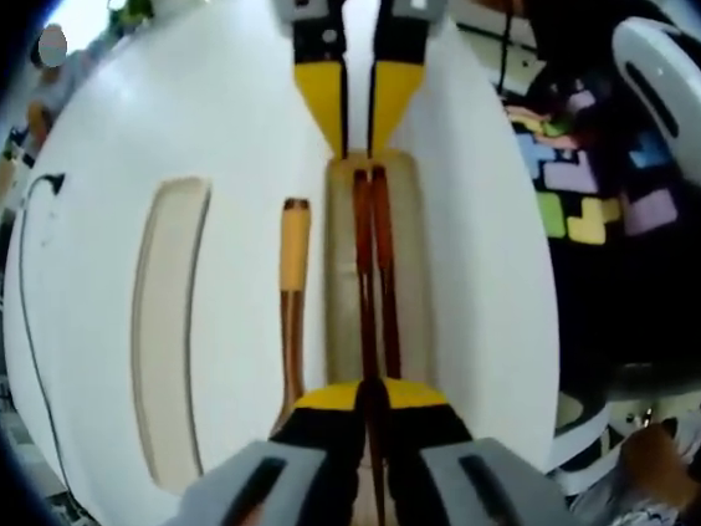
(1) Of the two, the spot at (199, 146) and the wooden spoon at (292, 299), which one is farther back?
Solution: Looks like the spot at (199, 146).
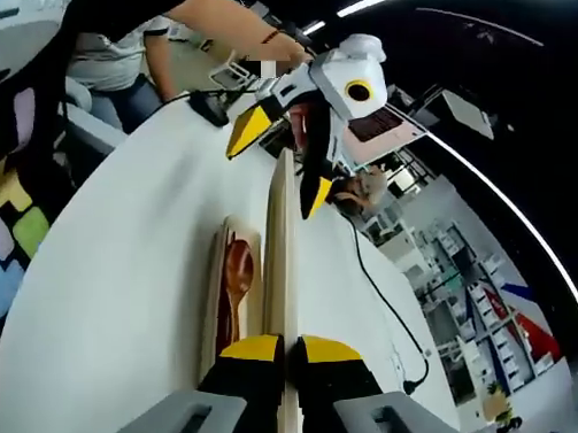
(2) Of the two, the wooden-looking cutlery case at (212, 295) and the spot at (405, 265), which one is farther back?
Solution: Looks like the spot at (405, 265).
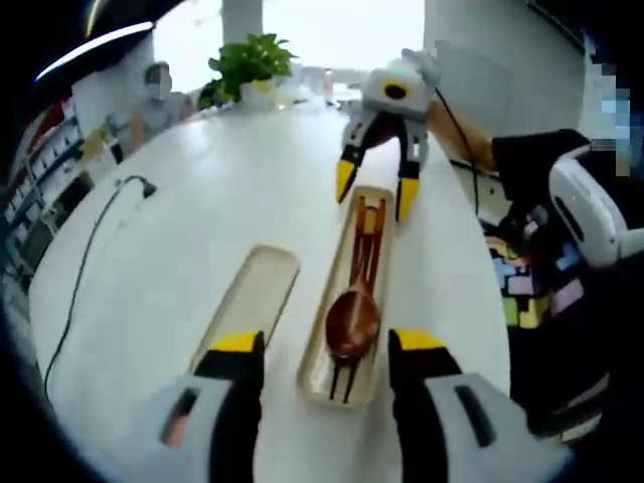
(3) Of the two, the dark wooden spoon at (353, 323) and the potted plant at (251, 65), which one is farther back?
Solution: Looks like the potted plant.
